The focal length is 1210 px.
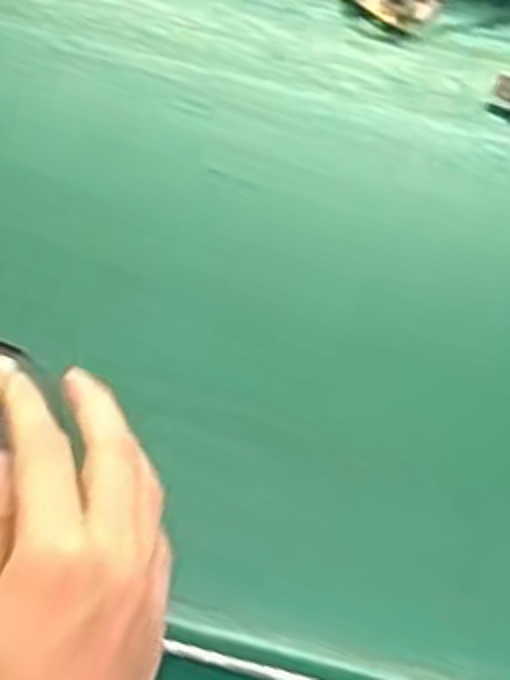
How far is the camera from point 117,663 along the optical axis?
1.293ft

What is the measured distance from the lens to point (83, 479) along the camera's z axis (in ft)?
1.366

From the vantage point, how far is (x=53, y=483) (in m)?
0.406

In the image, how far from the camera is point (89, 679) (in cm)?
38.7

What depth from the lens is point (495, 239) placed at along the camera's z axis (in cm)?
59.0

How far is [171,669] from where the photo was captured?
0.449 metres

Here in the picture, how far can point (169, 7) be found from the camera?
0.616 metres

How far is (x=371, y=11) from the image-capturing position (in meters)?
0.630

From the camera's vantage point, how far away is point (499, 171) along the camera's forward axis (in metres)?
0.600
